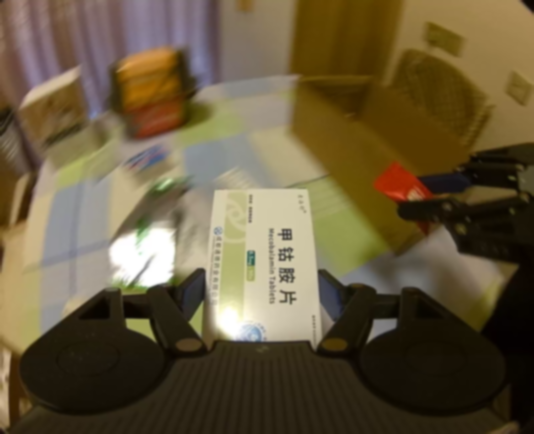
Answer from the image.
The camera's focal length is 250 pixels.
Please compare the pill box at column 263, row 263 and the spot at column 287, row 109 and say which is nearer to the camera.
pill box at column 263, row 263
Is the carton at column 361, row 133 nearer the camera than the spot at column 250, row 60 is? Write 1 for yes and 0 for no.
1
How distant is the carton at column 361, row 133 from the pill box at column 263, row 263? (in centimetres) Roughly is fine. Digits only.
26
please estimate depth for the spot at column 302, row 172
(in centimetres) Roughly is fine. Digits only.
44
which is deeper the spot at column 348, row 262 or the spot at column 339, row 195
spot at column 339, row 195
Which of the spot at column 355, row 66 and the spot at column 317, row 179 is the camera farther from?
spot at column 355, row 66
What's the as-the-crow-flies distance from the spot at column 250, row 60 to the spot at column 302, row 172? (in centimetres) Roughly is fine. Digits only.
79
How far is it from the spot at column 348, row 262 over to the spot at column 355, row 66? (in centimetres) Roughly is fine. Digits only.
84
